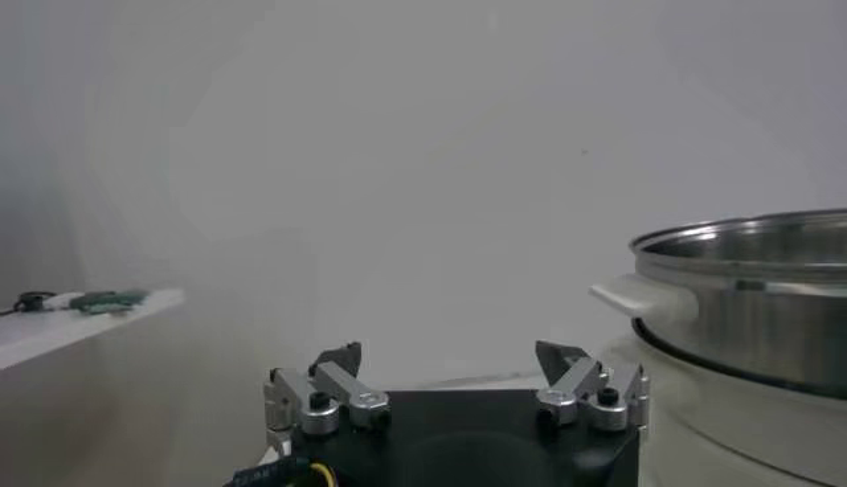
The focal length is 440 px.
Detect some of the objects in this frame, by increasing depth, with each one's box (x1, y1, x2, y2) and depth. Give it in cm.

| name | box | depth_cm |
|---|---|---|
| stainless steel pot | [592, 209, 847, 398] | 24.3 |
| white electric cooker | [592, 209, 847, 487] | 25.7 |
| green object | [69, 290, 148, 315] | 47.4 |
| black cable | [13, 291, 56, 312] | 55.6 |

